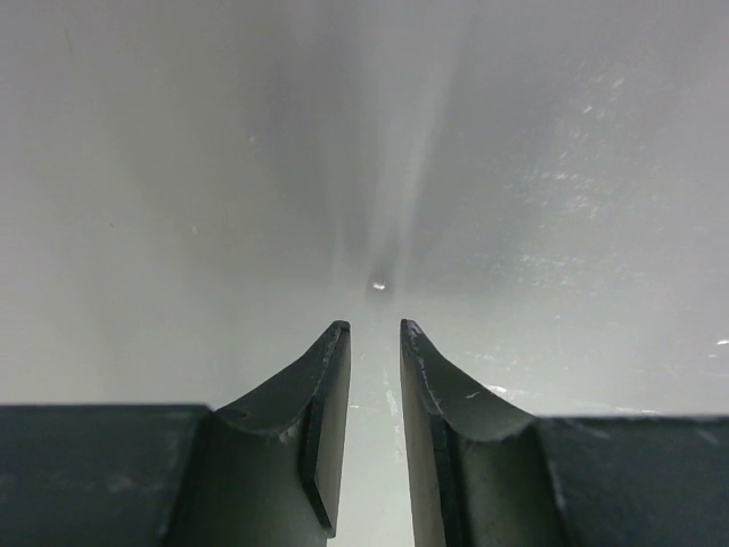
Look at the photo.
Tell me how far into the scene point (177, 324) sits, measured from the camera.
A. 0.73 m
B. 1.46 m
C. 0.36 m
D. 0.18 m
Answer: D.
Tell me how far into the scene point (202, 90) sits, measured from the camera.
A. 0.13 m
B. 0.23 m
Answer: A.
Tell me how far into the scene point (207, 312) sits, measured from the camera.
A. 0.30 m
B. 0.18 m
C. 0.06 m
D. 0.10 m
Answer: B.
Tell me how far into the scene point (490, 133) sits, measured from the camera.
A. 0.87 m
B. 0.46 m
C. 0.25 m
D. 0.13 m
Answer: D.
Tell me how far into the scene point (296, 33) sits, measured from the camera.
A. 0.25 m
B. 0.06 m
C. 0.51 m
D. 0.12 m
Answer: D.
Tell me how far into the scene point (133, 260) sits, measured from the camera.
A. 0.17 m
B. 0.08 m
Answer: A.
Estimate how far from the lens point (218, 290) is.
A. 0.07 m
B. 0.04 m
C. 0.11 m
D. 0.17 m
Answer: D.
